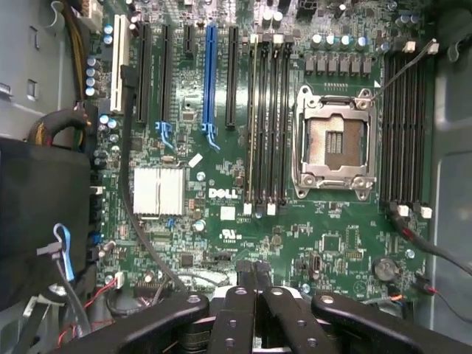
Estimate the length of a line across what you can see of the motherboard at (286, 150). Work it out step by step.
True span ≈ 31.1 cm
Opposite edges: (96, 150), (431, 150)
Apparent span = 431 - 96 = 335 px
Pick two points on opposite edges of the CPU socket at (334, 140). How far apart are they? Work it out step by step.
True span ≈ 8.5 cm
Opposite edges: (333, 188), (336, 96)
Apparent span = √((336 - 333)² + (188 - 96)²) = 92 px
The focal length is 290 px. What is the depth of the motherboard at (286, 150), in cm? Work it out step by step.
Distance from the camera = focal length × true span / apparent span = 290 × 31.1 / 335 = 26.9 cm
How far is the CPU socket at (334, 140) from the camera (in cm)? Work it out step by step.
Distance from the camera = focal length × true span / apparent span = 290 × 8.5 / 92 = 26.8 cm
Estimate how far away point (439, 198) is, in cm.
25.7
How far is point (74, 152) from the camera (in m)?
0.226
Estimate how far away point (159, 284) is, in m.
0.268
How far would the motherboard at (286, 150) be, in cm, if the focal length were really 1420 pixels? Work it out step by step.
Distance from the camera = focal length × true span / apparent span = 1420 × 31.1 / 335 = 131.8 cm
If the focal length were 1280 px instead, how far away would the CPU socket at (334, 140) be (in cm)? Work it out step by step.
Distance from the camera = focal length × true span / apparent span = 1280 × 8.5 / 92 = 118.3 cm
